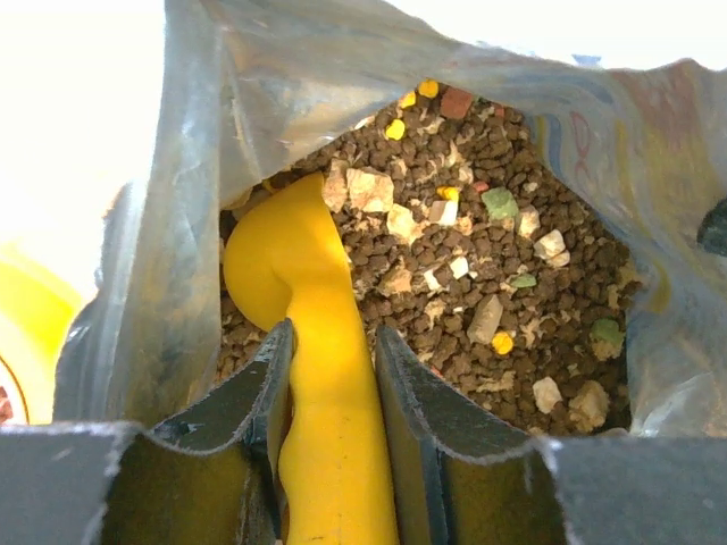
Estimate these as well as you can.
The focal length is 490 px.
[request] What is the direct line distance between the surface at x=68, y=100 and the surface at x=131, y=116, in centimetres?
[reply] approx. 3.7 centimetres
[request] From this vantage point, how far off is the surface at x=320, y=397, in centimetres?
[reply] approx. 11.1 centimetres
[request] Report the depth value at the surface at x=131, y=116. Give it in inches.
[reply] approx. 12.2 inches
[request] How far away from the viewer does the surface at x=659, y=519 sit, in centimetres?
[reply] approx. 3.1 centimetres
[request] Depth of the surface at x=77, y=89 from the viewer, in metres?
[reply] approx. 0.299 metres
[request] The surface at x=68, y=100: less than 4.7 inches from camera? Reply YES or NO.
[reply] NO
